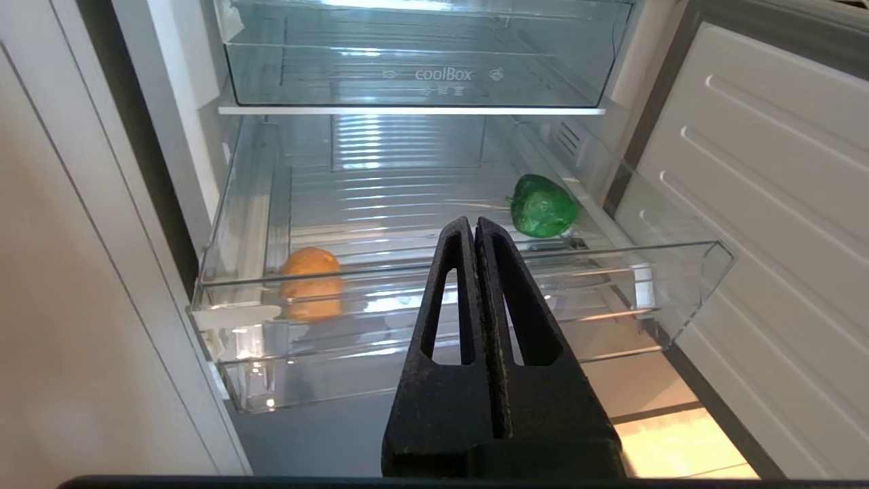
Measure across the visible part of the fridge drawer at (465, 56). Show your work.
True size ~ 43.6 cm
Edges: (227, 56), (616, 56)
Size in the image = 616 - 227 = 389 px
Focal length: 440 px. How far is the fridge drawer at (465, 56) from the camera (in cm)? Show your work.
Depth = focal length * true size / size in the image = 440 * 43.6 / 389 = 49.3 cm
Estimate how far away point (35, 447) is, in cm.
76.2
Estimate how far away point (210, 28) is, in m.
0.417
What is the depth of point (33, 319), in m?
0.587
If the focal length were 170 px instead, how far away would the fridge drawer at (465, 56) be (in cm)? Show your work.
Depth = focal length * true size / size in the image = 170 * 43.6 / 389 = 19.1 cm
